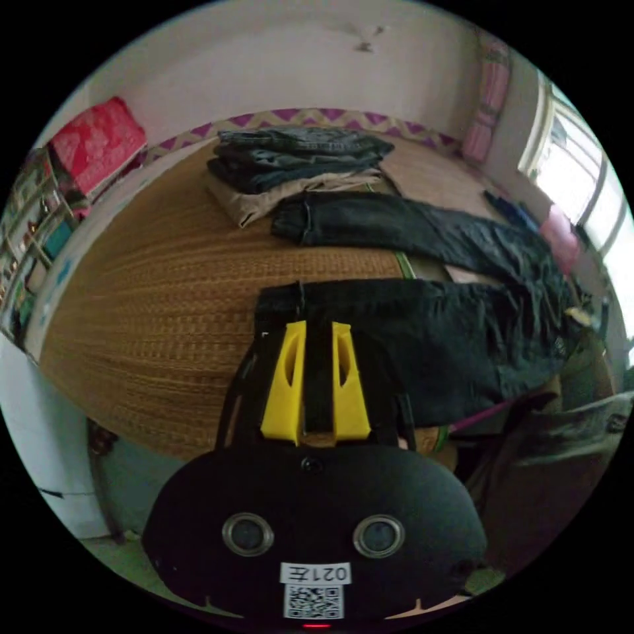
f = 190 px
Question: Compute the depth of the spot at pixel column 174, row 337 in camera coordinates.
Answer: 210mm

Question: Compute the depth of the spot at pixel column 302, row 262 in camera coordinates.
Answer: 277mm

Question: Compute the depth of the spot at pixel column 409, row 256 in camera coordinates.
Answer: 303mm

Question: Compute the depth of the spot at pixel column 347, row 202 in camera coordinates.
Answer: 336mm

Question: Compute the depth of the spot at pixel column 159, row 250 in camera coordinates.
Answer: 295mm

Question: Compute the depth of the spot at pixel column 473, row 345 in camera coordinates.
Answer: 227mm

